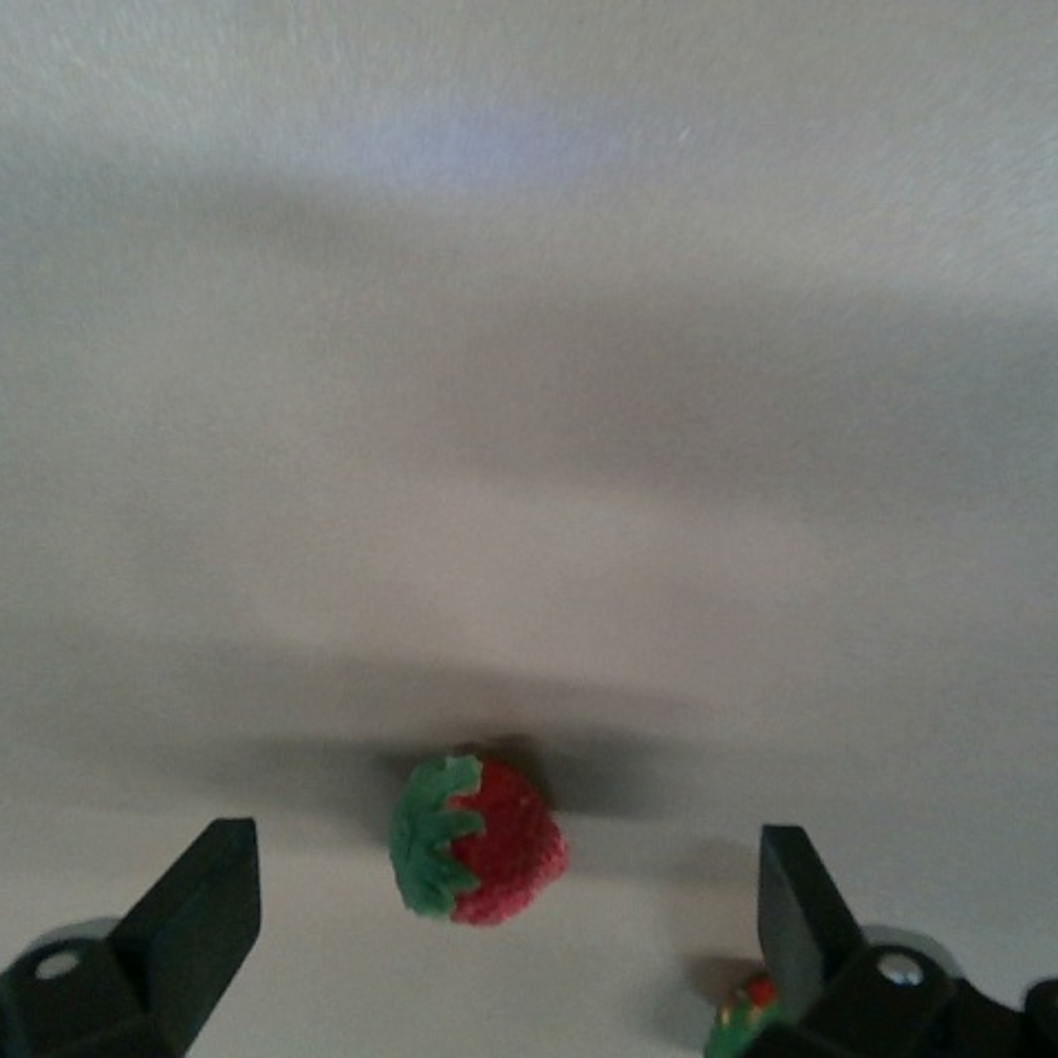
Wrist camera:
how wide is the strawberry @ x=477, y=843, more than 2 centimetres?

yes

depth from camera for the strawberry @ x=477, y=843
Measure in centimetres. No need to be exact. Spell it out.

fifteen centimetres

